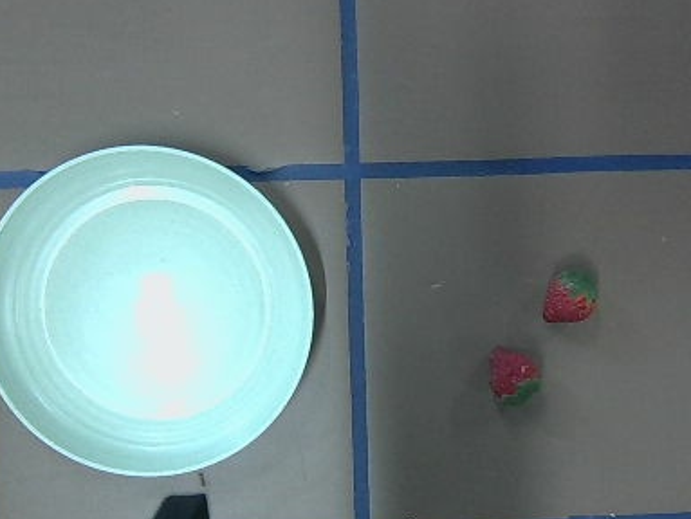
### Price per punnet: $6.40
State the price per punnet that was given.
$6.40

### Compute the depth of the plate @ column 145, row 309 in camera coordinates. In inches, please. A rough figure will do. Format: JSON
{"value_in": 21}

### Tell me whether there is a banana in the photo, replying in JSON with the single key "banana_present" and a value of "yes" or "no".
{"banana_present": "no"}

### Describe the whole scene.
The camera looks down on a grey surface divided by strips of blue tape. An empty, pale turquoise round dish sits on the left, and two red strawberries with green tops lie on the right. A small dark object pokes in at the bottom edge.

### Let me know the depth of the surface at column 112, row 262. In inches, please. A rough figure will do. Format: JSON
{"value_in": 21}

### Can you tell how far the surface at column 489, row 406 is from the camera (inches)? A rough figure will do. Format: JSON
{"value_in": 21}

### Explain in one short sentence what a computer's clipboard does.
It temporarily holds copied or cut data so it can be pasted elsewhere.

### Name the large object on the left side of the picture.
A light turquoise plate

